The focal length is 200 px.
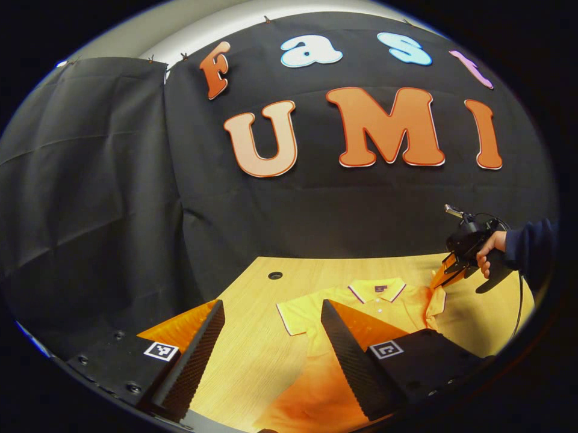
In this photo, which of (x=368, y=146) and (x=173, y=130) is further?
(x=173, y=130)

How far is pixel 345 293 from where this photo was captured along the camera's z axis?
1.729 ft

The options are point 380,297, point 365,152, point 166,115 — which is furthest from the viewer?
point 166,115

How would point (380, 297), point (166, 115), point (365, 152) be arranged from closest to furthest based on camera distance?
point (380, 297) < point (365, 152) < point (166, 115)

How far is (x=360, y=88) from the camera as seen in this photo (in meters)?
0.494

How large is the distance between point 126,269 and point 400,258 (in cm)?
108.4

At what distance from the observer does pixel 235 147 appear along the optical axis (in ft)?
2.337

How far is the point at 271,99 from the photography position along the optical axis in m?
0.605

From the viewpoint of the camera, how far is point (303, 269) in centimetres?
71.8

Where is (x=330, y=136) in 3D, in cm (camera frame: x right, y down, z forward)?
(14.8, -31.4, 60.3)

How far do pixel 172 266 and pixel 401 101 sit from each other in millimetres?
1166

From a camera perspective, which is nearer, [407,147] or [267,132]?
[407,147]

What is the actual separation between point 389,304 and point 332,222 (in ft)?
1.281

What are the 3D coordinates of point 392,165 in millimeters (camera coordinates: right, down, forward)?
(355, -197, 564)

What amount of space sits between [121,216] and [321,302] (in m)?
0.796

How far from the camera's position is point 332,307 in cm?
13.2

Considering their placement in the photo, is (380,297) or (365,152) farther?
(365,152)

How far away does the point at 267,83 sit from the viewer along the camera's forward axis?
0.585 m

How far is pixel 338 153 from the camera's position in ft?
2.024

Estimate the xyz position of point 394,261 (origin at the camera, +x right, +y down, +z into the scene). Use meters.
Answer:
(0.414, 0.195, 0.650)

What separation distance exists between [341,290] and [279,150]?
0.585 metres

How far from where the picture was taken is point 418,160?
513mm

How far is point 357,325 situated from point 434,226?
69.8cm
